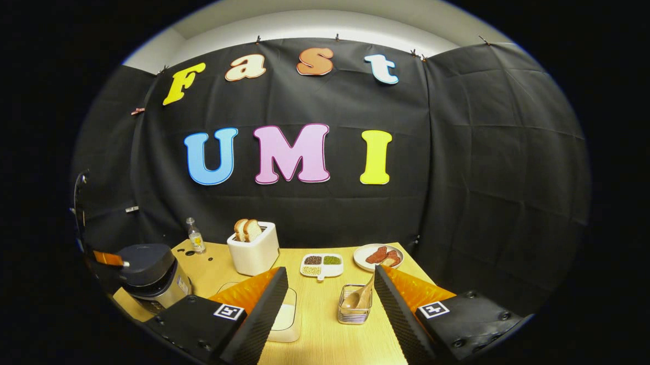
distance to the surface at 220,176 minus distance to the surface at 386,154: -12 centimetres
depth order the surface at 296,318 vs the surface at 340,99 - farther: The surface at 340,99
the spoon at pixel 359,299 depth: 32 centimetres
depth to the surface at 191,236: 59 centimetres
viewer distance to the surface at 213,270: 51 centimetres
